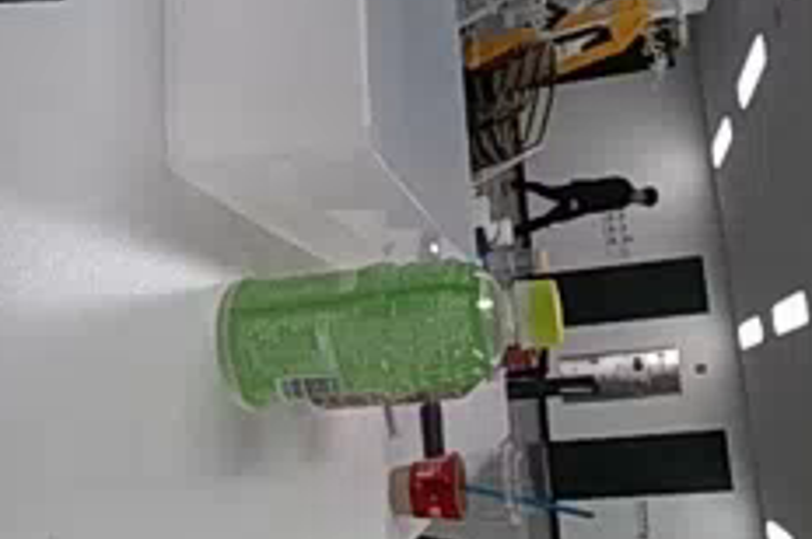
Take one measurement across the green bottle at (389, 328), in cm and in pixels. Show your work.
Actual size: about 6.7 cm
Edge pixels: (385, 263), (395, 399)
Apparent size = sqrt((395 - 385)^2 + (399 - 263)^2) = 136 px
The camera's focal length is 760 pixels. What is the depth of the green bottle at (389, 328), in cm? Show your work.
Distance = focal length * actual size / apparent size = 760 * 6.7 / 136 = 37.4 cm
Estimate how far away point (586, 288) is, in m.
6.900
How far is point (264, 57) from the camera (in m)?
0.362
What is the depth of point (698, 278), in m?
7.018
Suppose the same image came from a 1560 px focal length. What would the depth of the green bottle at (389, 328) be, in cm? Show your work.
Distance = focal length * actual size / apparent size = 1560 * 6.7 / 136 = 76.9 cm
